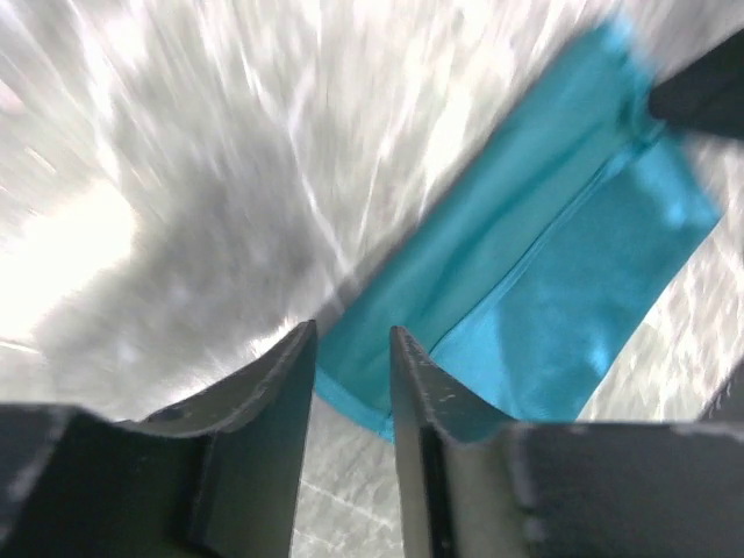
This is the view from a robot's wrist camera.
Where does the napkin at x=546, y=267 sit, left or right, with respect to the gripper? Right, I think.
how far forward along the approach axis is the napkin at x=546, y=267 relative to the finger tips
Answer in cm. Something like 9.0 centimeters.
